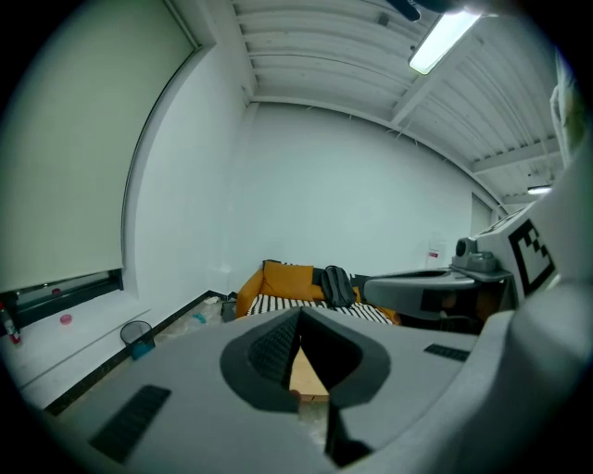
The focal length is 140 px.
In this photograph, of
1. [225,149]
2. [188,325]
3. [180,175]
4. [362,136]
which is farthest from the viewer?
[362,136]

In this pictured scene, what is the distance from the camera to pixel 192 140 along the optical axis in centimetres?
89.6

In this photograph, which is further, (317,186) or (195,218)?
(317,186)

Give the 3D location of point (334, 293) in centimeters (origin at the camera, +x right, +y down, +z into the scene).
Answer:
(38.5, 55.3, 130.4)

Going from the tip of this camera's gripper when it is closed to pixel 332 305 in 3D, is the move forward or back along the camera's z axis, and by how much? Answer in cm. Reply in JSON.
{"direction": "forward", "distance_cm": 113.3}

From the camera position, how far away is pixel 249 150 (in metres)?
1.585

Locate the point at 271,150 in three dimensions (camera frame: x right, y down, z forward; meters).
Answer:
(-0.293, -1.103, 1.584)

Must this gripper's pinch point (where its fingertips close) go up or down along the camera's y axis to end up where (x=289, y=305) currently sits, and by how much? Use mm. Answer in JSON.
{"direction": "down", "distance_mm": 555}

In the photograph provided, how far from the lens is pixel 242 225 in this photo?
1618mm

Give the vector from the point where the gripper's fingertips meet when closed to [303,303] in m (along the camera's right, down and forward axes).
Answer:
(0.070, 0.564, 1.125)

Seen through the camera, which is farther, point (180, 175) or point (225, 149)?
point (225, 149)

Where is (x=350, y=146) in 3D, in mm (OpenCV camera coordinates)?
(724, -1188, 1564)

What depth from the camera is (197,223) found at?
1248 mm

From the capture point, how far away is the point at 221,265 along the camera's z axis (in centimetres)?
162.8

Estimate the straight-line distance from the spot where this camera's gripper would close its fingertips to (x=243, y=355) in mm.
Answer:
71

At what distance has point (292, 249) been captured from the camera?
5.282ft

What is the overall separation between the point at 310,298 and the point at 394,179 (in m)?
1.838

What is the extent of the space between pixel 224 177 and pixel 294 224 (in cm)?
104.4

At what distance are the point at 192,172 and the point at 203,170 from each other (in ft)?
0.515

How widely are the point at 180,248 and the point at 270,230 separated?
3.110 feet

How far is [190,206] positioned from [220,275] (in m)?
0.892

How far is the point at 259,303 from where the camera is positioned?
111.4cm

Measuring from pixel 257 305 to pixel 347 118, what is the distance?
99.40 inches

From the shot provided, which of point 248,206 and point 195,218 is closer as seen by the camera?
point 195,218

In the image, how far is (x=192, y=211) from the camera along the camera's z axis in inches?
44.72

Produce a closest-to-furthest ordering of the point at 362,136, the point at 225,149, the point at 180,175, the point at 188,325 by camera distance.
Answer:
1. the point at 180,175
2. the point at 188,325
3. the point at 225,149
4. the point at 362,136

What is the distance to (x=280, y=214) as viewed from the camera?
1604mm
